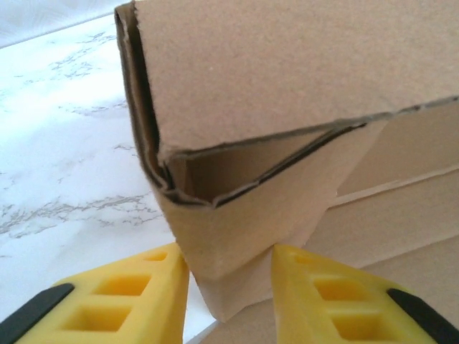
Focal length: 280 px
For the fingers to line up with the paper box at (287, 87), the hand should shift 0.010 m to the right.
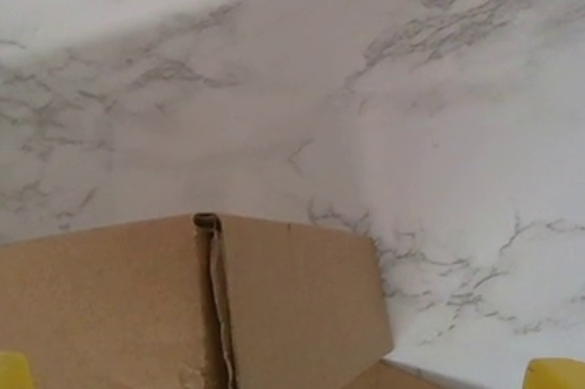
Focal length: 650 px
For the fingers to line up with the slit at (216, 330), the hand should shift 0.014 m to the left.
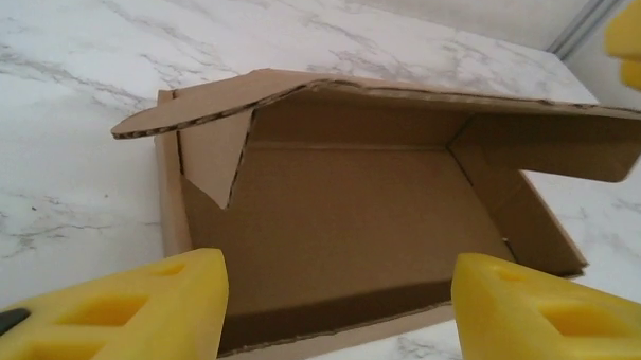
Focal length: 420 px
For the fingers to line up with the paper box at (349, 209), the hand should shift 0.004 m to the right.
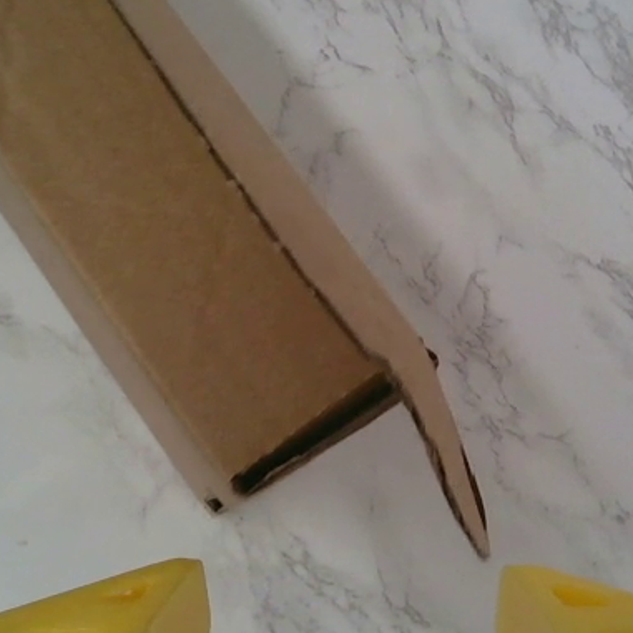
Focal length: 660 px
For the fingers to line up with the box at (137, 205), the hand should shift 0.045 m to the left.
